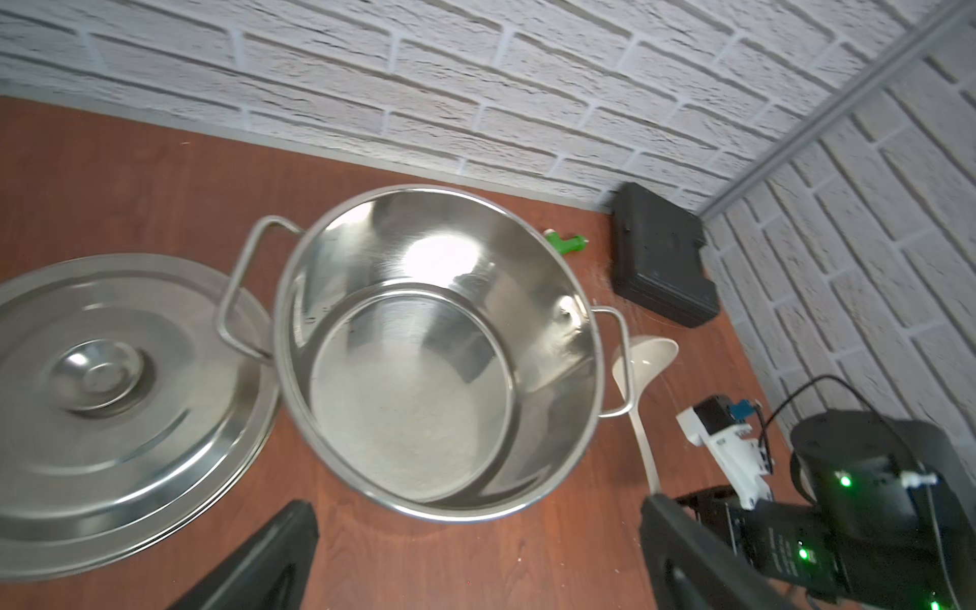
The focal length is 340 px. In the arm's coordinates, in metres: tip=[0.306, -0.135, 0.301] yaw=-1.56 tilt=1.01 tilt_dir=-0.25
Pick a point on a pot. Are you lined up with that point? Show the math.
Pot: at (435, 354)
Going straight down, the gripper lands at: (400, 505)
Gap right in the image ~ 0.056 m
Gap up in the image ~ 0.153 m
Image right, in the arm's axes = (cos(yaw), sin(yaw)) = (cos(-1.56), sin(-1.56)) = (0.011, -1.000)
Image up, in the arm's axes = (-sin(yaw), cos(yaw)) = (1.000, 0.011)
Move = gap right * image right + gap up * image up = 0.056 * (0.011, -1.000) + 0.153 * (1.000, 0.011) = (0.154, -0.054) m
Goal = tip + move = (0.306, -0.135) + (0.154, -0.054) = (0.460, -0.189) m
Length of the move = sqrt(0.154**2 + (-0.054)**2) = 0.163 m
Lined up (within 0.02 m)? 0.163 >= 0.02, so no
